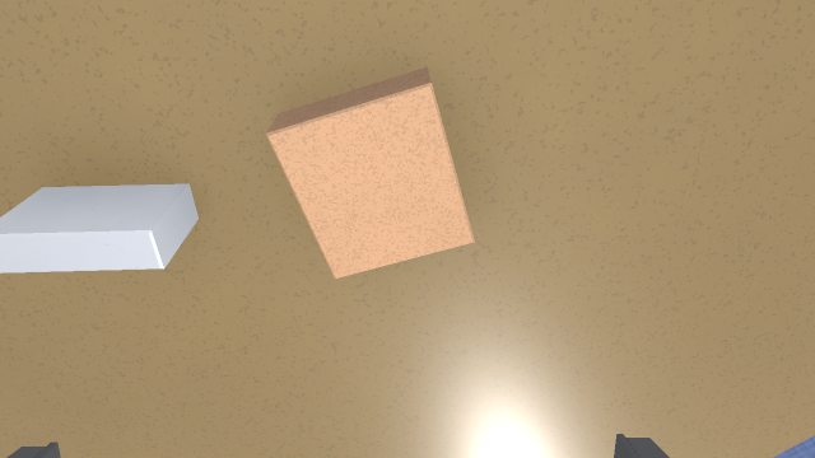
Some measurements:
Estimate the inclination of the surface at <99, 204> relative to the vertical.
0 degrees

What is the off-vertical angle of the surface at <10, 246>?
90 degrees

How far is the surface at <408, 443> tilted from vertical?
90 degrees

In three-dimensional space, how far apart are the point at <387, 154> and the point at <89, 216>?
4 inches

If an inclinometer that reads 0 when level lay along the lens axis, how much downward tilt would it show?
59 degrees

